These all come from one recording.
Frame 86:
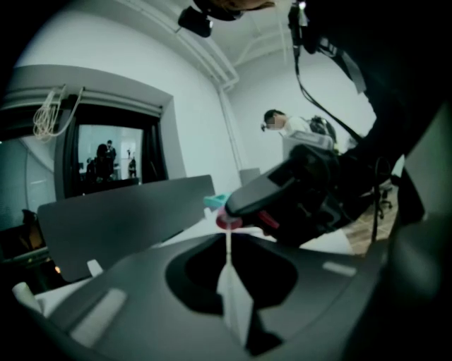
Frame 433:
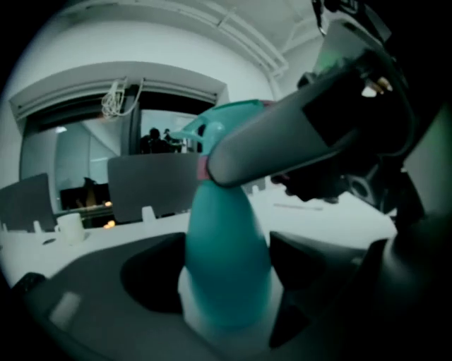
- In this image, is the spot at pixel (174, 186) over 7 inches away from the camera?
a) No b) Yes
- b
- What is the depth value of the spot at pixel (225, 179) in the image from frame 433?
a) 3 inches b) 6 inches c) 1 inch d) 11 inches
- a
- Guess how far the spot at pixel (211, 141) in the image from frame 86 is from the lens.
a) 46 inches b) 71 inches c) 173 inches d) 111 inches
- a
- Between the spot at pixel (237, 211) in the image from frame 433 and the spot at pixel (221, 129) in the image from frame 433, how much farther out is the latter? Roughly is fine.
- 1 inch
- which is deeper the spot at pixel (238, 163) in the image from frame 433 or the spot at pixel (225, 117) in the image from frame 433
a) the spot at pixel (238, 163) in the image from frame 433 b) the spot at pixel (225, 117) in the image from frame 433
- b
